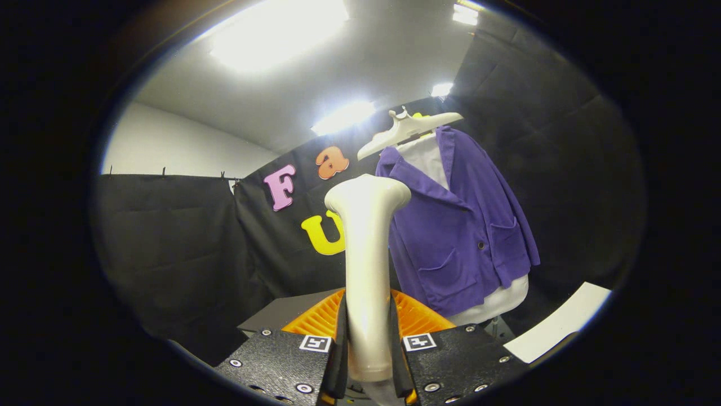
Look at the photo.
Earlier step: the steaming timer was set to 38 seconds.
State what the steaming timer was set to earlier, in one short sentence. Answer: The steaming timer was set to 38 seconds.
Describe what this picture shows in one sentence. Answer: A fisheye view shows a gripper holding a cream-white handled tool in front of a purple jacket on a white form, with colourful letters on a black curtain behind.
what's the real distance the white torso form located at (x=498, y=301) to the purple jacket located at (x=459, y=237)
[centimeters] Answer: 30.3
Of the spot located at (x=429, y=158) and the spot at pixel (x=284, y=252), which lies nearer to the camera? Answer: spot located at (x=429, y=158)
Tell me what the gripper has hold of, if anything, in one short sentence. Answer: The gripper is holding a cream-white object with a long handle and a wide head, which looks like a garment steamer.
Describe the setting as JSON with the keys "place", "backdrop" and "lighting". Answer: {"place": "indoors", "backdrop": "black curtains", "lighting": "bright ceiling lights"}
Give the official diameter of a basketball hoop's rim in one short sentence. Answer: A regulation basketball rim is 18 inches, or about 46 centimetres, across on the inside.
